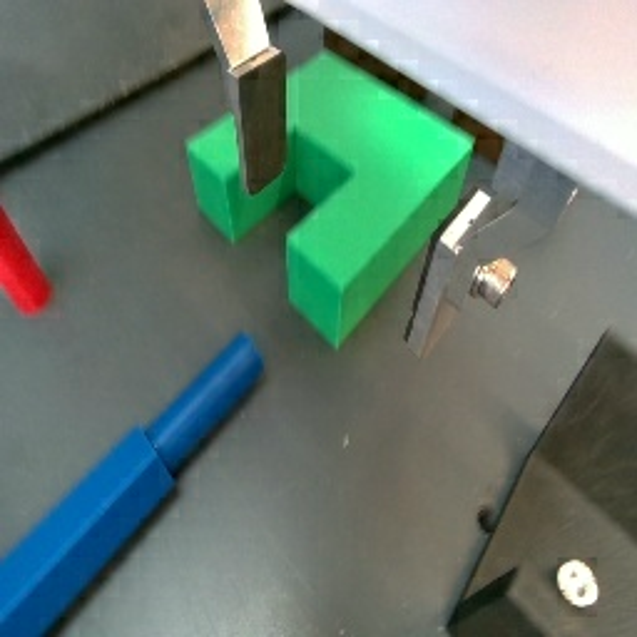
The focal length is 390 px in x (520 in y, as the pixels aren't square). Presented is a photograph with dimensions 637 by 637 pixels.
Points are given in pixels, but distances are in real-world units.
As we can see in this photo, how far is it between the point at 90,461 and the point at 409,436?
12.1 centimetres

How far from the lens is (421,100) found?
0.260 m

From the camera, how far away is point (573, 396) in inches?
5.29

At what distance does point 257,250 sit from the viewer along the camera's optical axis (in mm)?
196

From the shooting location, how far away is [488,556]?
125mm

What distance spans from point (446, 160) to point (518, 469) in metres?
0.107

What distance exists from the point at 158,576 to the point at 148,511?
0.017 metres

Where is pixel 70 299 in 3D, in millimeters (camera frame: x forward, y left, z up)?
(181, 112, 8)

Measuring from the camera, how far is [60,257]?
7.60 inches

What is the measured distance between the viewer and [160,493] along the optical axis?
130mm

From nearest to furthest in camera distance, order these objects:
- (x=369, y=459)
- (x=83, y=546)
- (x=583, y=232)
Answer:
(x=83, y=546) < (x=369, y=459) < (x=583, y=232)

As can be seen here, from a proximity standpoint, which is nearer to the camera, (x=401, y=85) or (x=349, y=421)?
(x=349, y=421)

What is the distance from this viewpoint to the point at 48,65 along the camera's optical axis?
0.225m

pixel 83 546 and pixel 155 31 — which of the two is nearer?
pixel 83 546

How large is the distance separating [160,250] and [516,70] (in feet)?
0.563

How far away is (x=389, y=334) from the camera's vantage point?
6.84 inches

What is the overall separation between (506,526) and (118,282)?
0.180m

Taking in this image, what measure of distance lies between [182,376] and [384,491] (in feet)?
0.288

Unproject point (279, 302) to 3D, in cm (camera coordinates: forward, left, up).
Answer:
(18.1, 1.4, 0.7)

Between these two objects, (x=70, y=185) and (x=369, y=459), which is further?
(x=70, y=185)

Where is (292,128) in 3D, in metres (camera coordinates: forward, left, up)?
(0.195, 0.009, 0.073)

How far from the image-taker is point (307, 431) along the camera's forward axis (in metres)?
0.152

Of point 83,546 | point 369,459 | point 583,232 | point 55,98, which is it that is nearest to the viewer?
point 83,546
